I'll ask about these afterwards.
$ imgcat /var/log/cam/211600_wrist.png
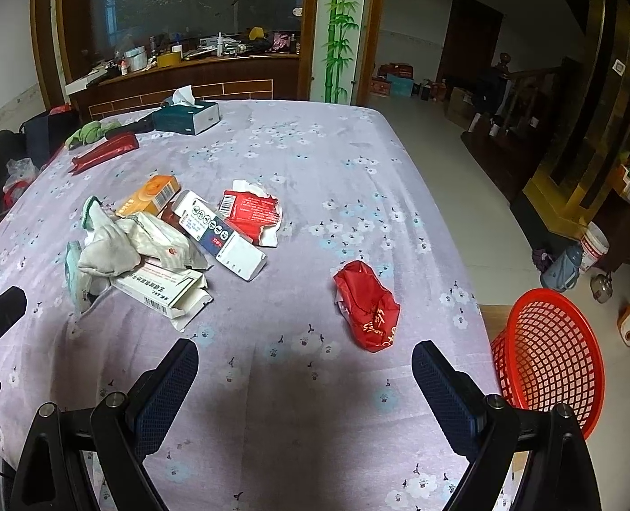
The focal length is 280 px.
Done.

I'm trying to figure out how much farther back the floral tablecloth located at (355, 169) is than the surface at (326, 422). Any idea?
25.8 cm
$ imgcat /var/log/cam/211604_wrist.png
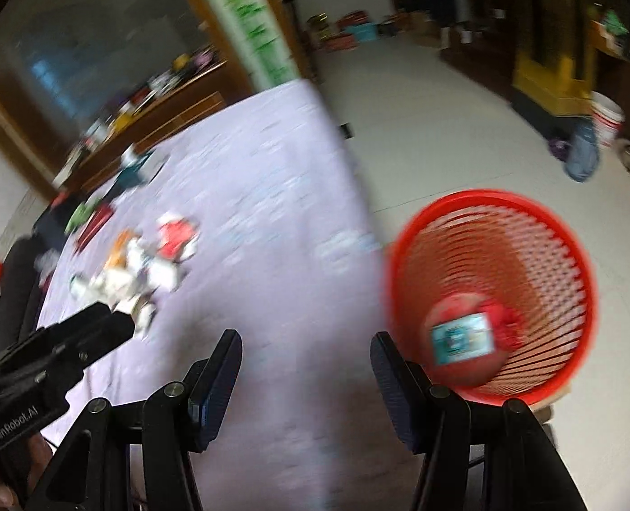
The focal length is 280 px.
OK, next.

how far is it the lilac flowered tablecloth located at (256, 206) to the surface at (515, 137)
177.9 cm
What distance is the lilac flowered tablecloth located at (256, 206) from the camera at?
38.8 cm
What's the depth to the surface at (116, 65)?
217.7 cm
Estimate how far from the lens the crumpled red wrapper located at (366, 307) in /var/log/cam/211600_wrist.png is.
24.0 cm
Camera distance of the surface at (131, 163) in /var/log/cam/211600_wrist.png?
44.2 cm
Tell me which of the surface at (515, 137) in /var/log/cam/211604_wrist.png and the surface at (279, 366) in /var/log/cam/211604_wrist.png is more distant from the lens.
the surface at (515, 137) in /var/log/cam/211604_wrist.png
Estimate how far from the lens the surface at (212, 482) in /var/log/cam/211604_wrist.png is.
18.4 cm
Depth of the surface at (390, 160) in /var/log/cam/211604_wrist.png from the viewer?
148.1 cm
